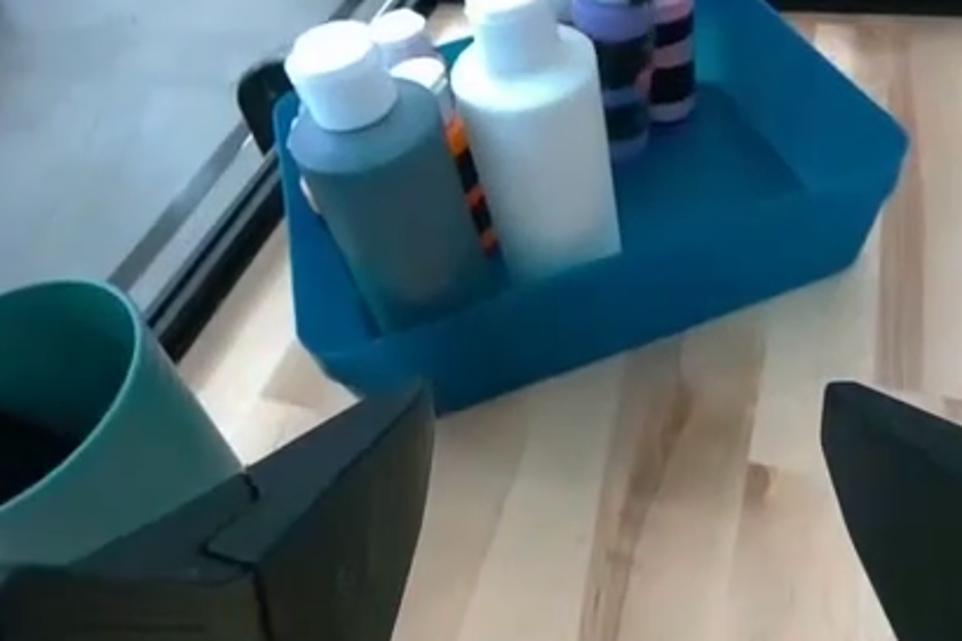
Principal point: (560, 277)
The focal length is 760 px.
Operator: Estimate the camera-relative 3D coordinates of the white bottle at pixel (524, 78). Units: millimeters. Axes: x right, y up, z backward.
Robot: (-11, 63, -241)
